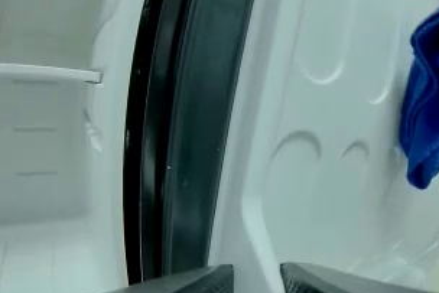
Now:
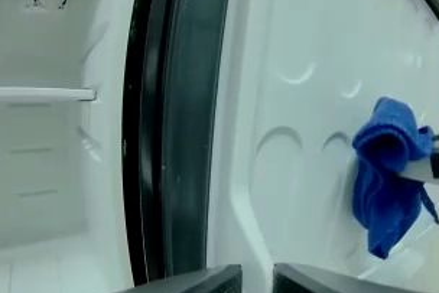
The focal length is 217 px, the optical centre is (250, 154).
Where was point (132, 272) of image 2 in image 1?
[126, 269]
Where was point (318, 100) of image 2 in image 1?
[343, 104]
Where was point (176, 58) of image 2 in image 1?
[193, 43]
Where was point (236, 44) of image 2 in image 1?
[262, 33]
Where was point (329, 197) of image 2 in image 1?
[342, 207]
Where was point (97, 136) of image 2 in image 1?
[99, 123]
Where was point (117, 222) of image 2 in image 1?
[115, 217]
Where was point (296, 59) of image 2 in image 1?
[325, 57]
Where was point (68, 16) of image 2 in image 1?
out of view
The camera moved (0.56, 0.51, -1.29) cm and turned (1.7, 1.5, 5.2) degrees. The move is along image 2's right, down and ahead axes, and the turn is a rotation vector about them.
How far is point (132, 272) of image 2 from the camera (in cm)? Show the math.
In image 1: (126, 269)
Lens distortion: too large to triangulate
Estimated depth ~ 14.5 cm
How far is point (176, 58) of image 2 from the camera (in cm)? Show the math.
In image 1: (193, 43)
Lens distortion: too large to triangulate
Estimated depth ~ 9.2 cm
